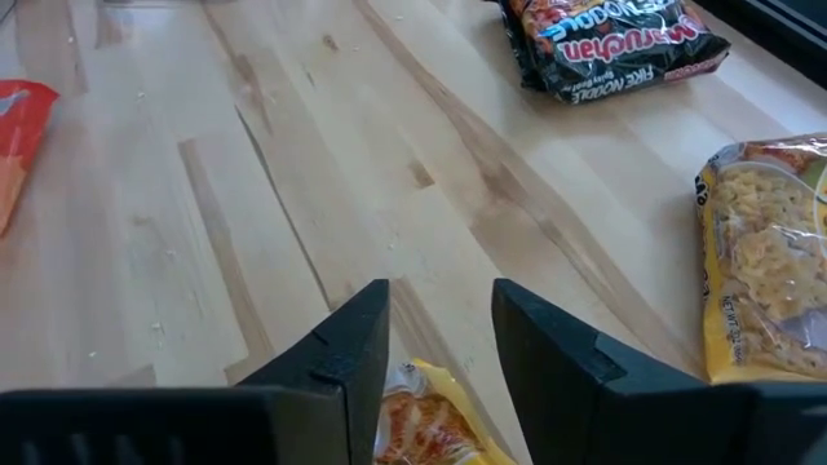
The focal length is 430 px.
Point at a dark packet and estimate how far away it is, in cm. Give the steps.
Pixel: (607, 38)
Endpoints: (513, 52), (728, 52)
Apparent size = 728 - 513 = 215 px
True size ≈ 13.2 cm
Depth = focal length × true size / apparent size = 430 × 13.2 / 215 = 26.4 cm
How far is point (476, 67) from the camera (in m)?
0.303
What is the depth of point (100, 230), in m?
0.243
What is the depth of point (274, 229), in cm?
24.0
